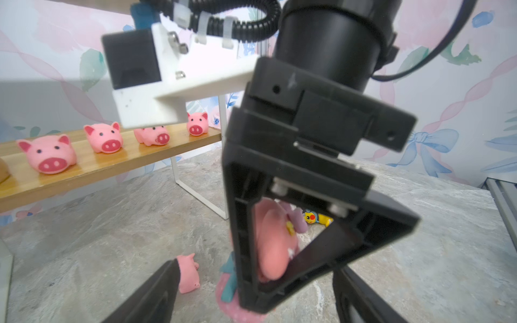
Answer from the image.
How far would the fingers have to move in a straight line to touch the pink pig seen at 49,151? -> 0.211 metres in a straight line.
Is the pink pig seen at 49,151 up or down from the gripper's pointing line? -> It's up in the gripper's frame.
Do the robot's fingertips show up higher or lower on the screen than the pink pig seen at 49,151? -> In the photo, the robot's fingertips appear lower than the pink pig seen at 49,151.
